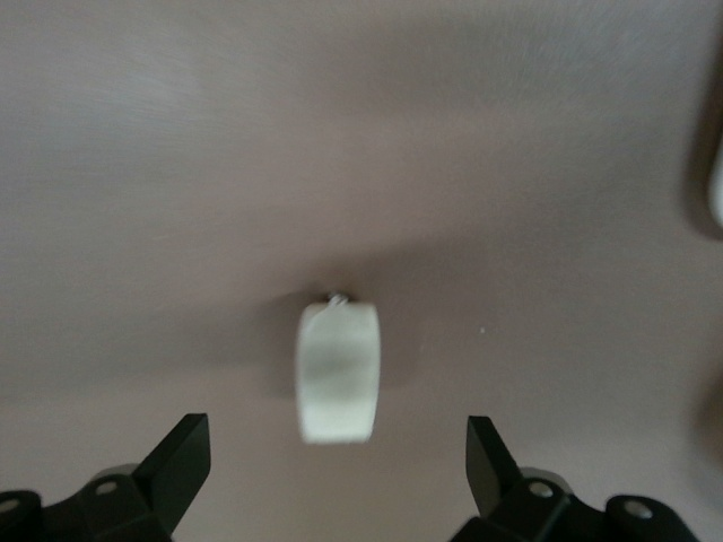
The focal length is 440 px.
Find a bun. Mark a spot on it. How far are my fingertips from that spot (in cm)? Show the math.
Where the fingertips would meet: at (337, 441), depth ≈ 16.4 cm
Bun: at (337, 370), depth ≈ 19.3 cm
Ahead = object depth - fingertip depth = 19.3 - 16.4 = 2.9 cm
Right of the fingertips ≈ -0.2 cm
Down from the fingertips ≈ -2.0 cm
Distance = sqrt(ahead^2 + right^2 + down^2) = sqrt(2.9^2 + (-0.2)^2 + (-2.0)^2) = 3.5 cm
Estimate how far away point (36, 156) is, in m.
0.189
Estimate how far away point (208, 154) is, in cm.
19.2
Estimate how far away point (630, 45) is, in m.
0.183
